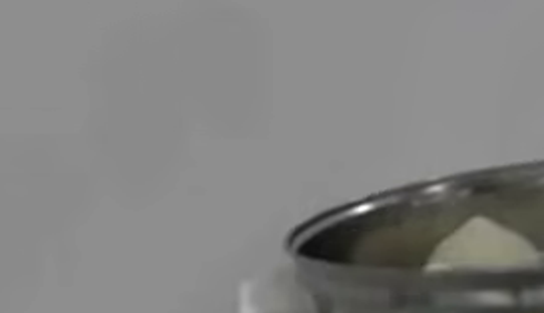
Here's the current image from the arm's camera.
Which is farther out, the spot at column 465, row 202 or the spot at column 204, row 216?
The spot at column 204, row 216
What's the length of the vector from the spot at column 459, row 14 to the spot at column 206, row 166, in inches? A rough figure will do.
12 inches
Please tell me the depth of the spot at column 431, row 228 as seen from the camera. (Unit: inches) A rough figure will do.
20 inches
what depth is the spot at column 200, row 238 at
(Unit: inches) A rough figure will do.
26 inches
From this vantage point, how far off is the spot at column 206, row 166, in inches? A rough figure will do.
26 inches
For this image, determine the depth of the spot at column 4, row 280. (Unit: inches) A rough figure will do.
25 inches
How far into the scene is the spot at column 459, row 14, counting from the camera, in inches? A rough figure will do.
28 inches
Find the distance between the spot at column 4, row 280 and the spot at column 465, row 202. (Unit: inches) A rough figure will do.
17 inches
